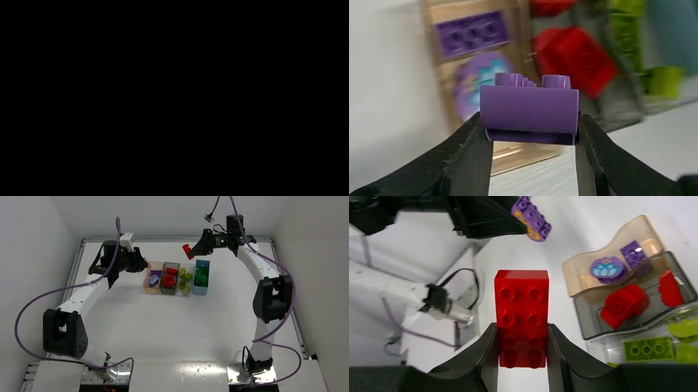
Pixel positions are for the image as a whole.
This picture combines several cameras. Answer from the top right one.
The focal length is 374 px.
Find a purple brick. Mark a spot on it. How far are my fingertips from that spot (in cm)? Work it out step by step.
Where the fingertips would meet: at (533, 120), depth ≈ 14.9 cm
Purple brick: at (530, 112), depth ≈ 12.2 cm
Forward = object depth − fingertip depth = 12.2 − 14.9 = -2.7 cm
Right of the fingertips ≈ 0.0 cm
Down from the fingertips ≈ -0.6 cm
Total distance = √(forward² + right² + down²) = √((-2.7)² + 0.0² + (-0.6)²) = 2.8 cm
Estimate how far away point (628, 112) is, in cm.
33.7
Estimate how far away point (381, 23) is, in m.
0.33
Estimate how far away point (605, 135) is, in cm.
11.6
